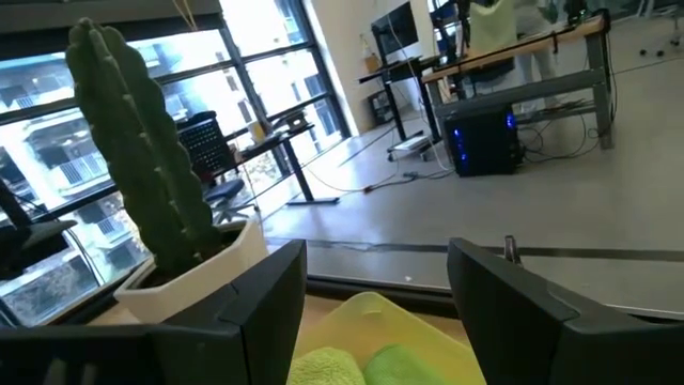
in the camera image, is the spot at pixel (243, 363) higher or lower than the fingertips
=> Lower.
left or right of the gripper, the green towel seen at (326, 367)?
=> Left.
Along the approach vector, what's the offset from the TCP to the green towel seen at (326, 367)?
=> About 3.7 inches.
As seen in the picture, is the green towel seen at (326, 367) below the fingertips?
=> Yes.
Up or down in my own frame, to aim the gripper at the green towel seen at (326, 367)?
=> Down.
